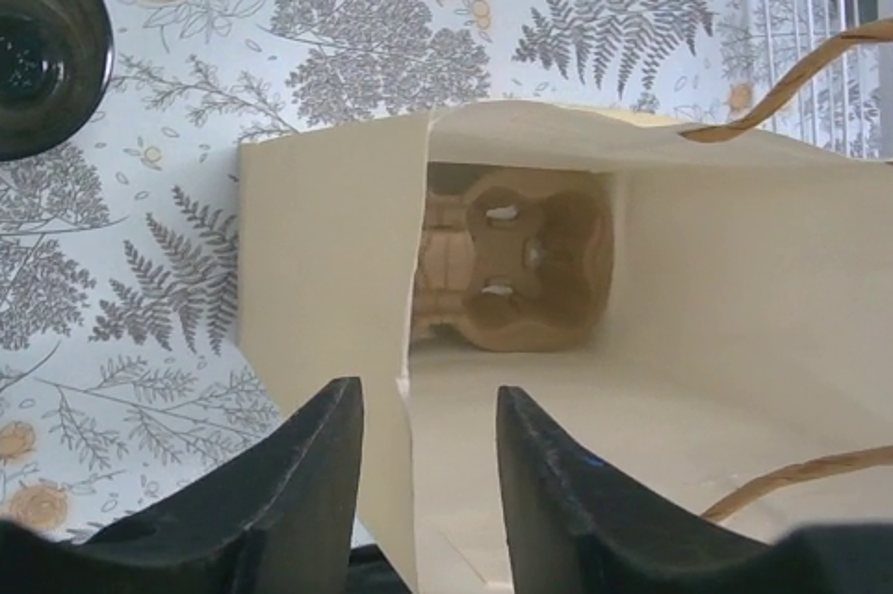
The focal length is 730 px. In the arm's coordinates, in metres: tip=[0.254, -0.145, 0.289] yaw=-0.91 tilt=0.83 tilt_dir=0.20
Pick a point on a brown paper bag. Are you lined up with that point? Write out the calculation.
Brown paper bag: pixel (812, 303)
Spot straight below the gripper: (377, 370)
Gap right in the image ≈ 0.218 m
Gap up in the image ≈ -0.005 m (as if seen from straight overhead; perspective puts the point's pixel above the landing spot)
Image right, in the arm's axes = (cos(yaw), sin(yaw)) = (cos(-0.91), sin(-0.91)) = (0.614, -0.790)
Image up, in the arm's axes = (-sin(yaw), cos(yaw)) = (0.790, 0.614)
Move = gap right · image right + gap up · image up = 0.218 · (0.614, -0.790) + (-0.005) · (0.790, 0.614) = (0.130, -0.175) m
Target = tip + move = (0.254, -0.145) + (0.130, -0.175) = (0.384, -0.320) m
Distance to move = √(0.130² + (-0.175)²) = 0.218 m
Lined up (within 0.02 m)? 0.218 ≥ 0.02, so no
